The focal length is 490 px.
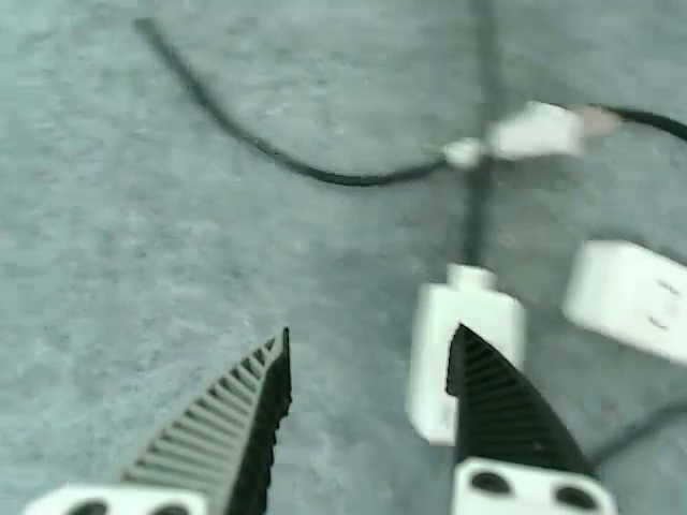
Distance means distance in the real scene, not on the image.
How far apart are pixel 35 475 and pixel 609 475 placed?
0.620 ft

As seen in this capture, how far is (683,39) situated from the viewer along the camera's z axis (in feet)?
0.44

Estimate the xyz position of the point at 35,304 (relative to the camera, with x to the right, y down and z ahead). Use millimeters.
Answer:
(-88, 15, 145)

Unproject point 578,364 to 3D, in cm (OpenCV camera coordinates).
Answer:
(7.9, 3.6, 15.9)

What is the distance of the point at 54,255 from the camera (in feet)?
0.47

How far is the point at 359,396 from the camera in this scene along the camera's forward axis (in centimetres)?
15.4

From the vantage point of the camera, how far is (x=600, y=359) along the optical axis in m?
0.16

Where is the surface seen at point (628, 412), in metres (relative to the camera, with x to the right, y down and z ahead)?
(0.099, 0.053, 0.164)

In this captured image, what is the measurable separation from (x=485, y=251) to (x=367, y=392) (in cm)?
5.7

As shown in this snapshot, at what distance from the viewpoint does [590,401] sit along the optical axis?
16.2 cm

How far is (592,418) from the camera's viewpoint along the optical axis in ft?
0.54

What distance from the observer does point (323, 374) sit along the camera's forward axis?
0.15 meters

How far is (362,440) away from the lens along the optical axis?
0.514ft

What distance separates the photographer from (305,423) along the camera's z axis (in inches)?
6.08
